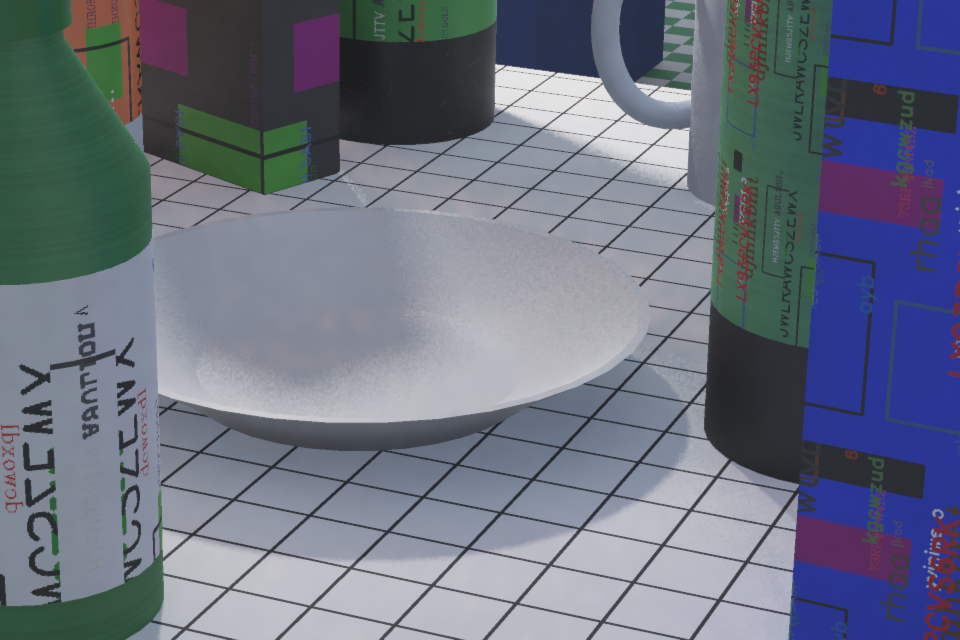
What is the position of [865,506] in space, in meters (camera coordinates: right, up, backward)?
(0.086, -0.042, -0.575)

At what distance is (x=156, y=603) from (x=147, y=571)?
0.012 metres

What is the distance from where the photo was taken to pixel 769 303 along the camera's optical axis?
0.687 metres

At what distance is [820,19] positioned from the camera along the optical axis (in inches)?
25.70

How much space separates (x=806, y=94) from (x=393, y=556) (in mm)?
158

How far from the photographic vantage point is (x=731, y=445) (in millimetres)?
712

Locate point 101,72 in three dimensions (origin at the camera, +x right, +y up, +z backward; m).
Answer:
(-0.123, 0.081, -0.840)

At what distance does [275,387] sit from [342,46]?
247mm

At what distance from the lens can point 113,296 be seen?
58.1 cm

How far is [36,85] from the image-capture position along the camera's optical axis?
1.864ft

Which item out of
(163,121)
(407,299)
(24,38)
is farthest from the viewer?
(163,121)

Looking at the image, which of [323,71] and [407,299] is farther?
[323,71]

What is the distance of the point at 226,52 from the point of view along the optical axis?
0.906 m

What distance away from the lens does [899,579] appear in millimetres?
577

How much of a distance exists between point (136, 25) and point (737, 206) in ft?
0.835

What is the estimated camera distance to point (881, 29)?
536 mm

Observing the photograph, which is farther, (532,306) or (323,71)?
(323,71)
